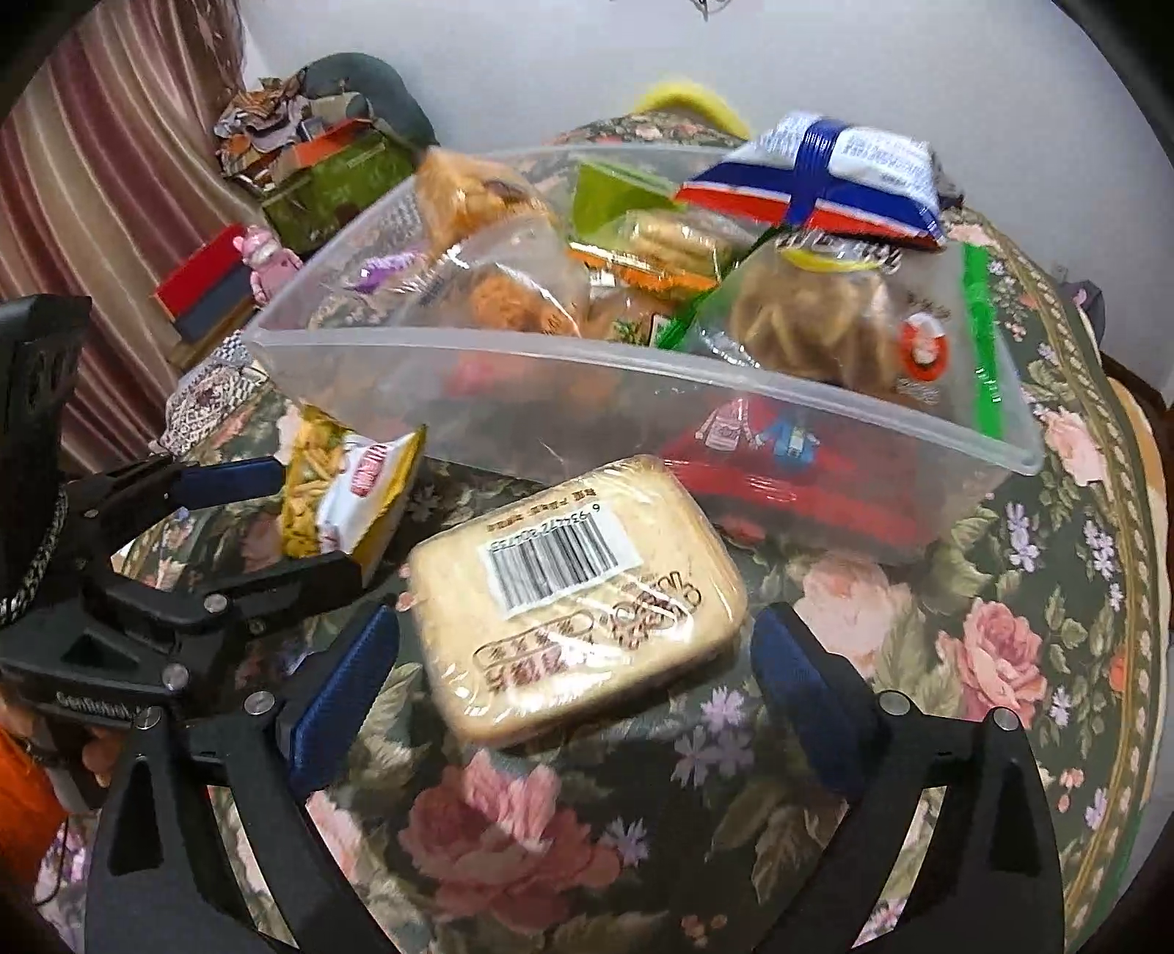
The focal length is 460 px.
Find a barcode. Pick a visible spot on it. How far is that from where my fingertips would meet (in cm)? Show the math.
Where the fingertips would meet: pixel (577, 612), depth ~ 12.9 cm
Barcode: pixel (560, 563), depth ~ 9.1 cm
Ahead = object depth - fingertip depth = 9.1 - 12.9 = -3.8 cm
Right of the fingertips ~ -0.4 cm
Down from the fingertips ~ -2.1 cm
Distance = sqrt(ahead**2 + right**2 + down**2) = sqrt((-3.8)**2 + (-0.4)**2 + (-2.1)**2) = 4.4 cm
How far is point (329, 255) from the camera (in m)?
0.14
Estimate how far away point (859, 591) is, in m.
0.11
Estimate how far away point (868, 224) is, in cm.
7.8
